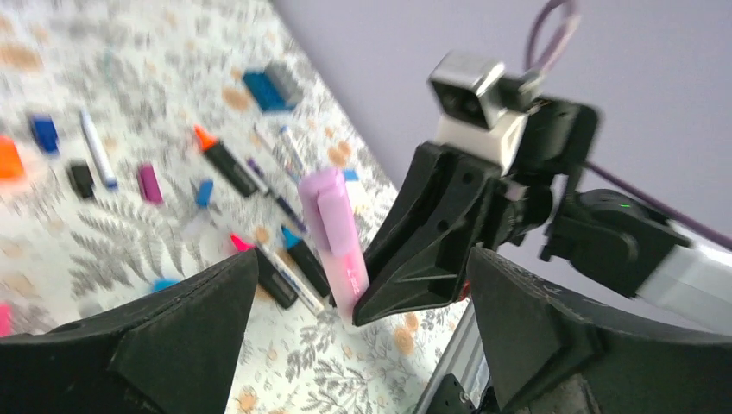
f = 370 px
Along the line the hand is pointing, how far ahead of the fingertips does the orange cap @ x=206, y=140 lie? 254 mm.
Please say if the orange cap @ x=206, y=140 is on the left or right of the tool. Left.
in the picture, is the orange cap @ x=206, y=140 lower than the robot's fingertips No.
